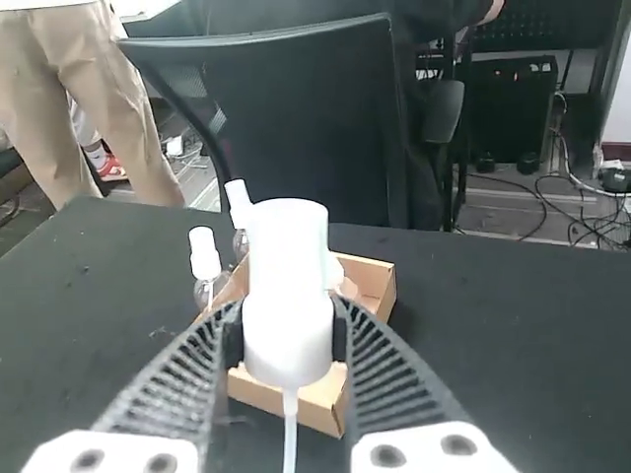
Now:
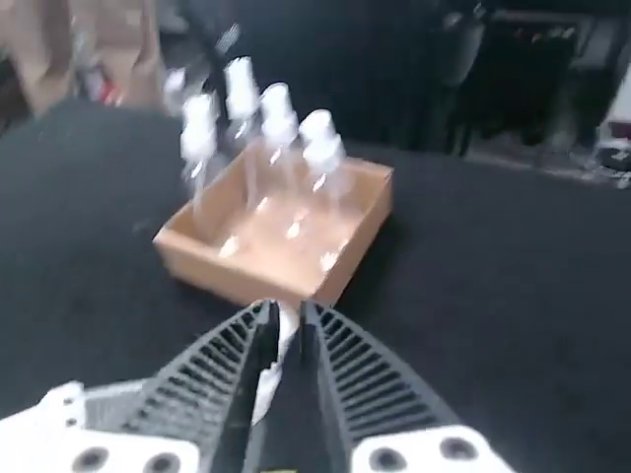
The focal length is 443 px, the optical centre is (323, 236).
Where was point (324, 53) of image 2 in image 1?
[319, 131]
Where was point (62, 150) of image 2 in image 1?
[79, 252]
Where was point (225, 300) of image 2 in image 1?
[243, 402]
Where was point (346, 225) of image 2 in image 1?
hidden
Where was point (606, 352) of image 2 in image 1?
out of view
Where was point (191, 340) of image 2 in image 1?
hidden
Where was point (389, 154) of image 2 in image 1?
[389, 234]
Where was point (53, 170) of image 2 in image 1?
[72, 275]
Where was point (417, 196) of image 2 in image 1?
[419, 278]
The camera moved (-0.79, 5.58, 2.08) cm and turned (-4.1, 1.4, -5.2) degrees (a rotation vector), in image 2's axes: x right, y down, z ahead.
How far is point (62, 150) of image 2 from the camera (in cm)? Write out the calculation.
Same point in image 1: (79, 252)
Lens distortion: small
With the camera's turn undone = (79, 252) rotated by (4.1, -1.4, 5.2) degrees = (65, 197)
Shift in y = 197 - 150 = 47 px
Pixels from centre = 197 - 236 = -39 px
Depth = (focal length · move down - pixels from centre · move ahead) / shift = (443 · 5.58 - (-39) · 2.08) / 47 = (2471.94 - (-81.12)) / 47 = 2553.06 / 47 = 54.3 cm
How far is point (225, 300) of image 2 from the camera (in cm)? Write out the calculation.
Same point in image 1: (243, 402)
Lens distortion: small
With the camera's turn undone = (243, 402) rotated by (4.1, -1.4, 5.2) degrees = (221, 359)
Shift in y = 359 - 300 = 59 px
Pixels from centre = 359 - 236 = 123 px
Depth = (focal length · move down - pixels from centre · move ahead) / shift = (443 · 5.58 - 123 · 2.08) / 59 = (2471.94 - 255.84) / 59 = 2216.1 / 59 = 37.6 cm
